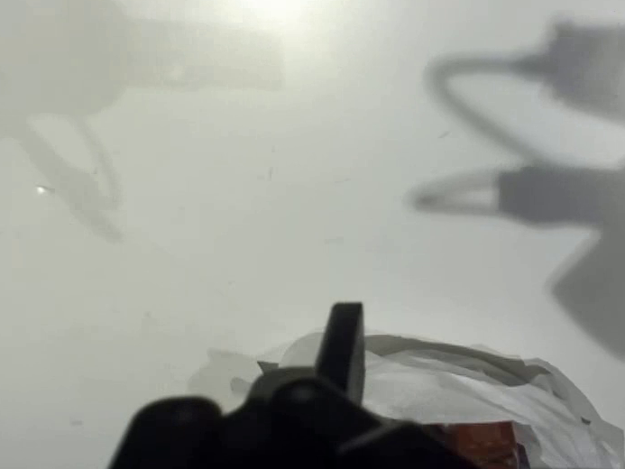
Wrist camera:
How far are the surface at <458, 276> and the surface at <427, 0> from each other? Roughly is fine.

20 cm

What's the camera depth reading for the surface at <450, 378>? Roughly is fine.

47 cm

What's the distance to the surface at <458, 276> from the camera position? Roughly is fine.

49 cm

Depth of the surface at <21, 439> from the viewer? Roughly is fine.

61 cm

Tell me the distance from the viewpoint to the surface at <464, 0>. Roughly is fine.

43 cm

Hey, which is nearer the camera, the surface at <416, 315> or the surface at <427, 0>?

the surface at <427, 0>

